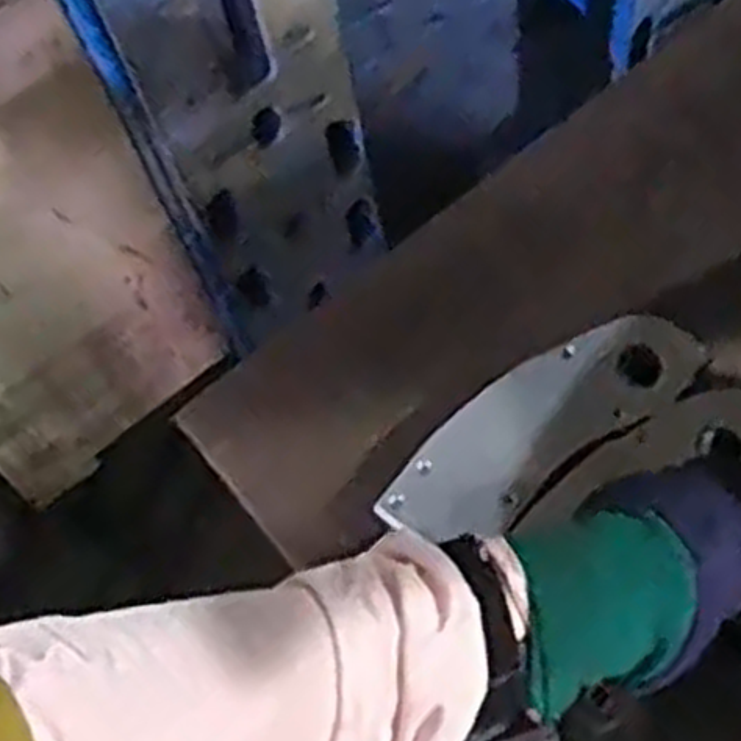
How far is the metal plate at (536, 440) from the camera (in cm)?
58.6
